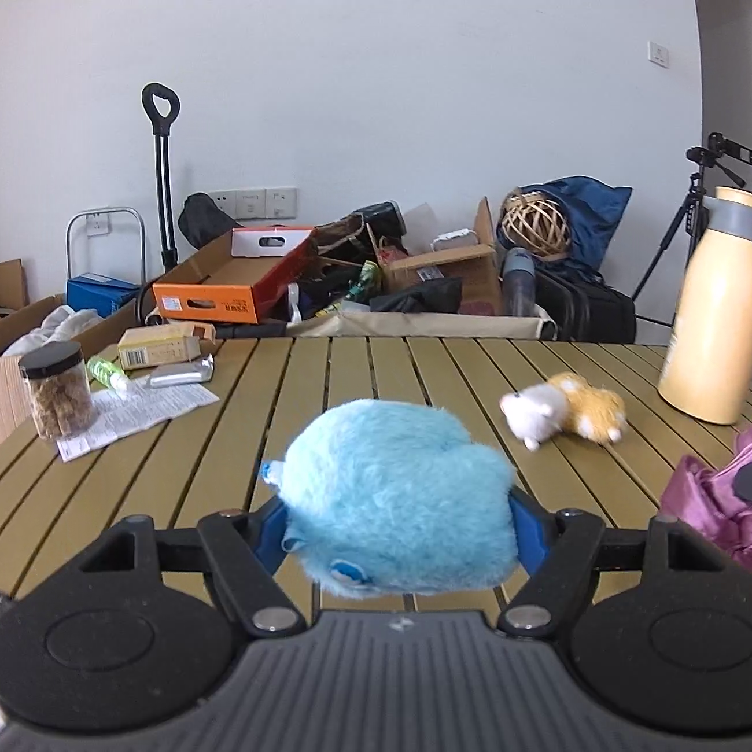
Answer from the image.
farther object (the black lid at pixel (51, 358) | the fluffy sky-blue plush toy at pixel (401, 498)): The black lid.
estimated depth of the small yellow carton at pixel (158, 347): 56.0 cm.
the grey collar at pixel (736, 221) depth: 40.4 cm.
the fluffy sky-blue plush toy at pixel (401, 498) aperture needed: 6.7 cm.
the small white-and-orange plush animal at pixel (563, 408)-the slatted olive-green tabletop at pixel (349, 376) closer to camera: The small white-and-orange plush animal.
